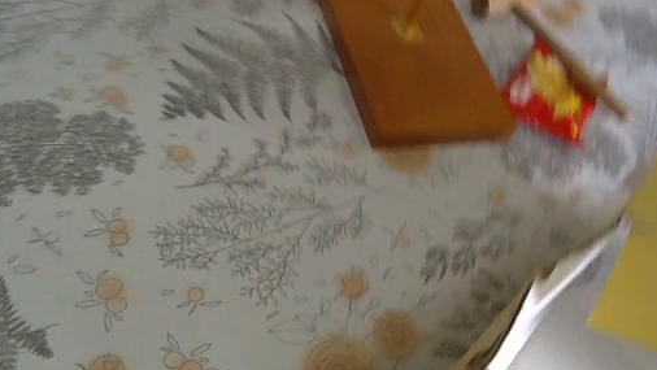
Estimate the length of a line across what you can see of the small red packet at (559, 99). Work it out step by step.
Real size ≈ 7.4 cm
Endpoints: (517, 71), (588, 119)
Size in pixels = √((588 - 517)² + (119 - 71)²) = 86 px
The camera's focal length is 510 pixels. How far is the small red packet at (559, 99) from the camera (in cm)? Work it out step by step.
Depth = focal length · real size / size in pixels = 510 · 7.4 / 86 = 43.9 cm
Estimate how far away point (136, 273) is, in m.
0.269
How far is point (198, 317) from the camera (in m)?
0.268
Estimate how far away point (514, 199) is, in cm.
38.0
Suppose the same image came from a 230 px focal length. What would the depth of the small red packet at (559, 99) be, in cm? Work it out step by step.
Depth = focal length · real size / size in pixels = 230 · 7.4 / 86 = 19.8 cm
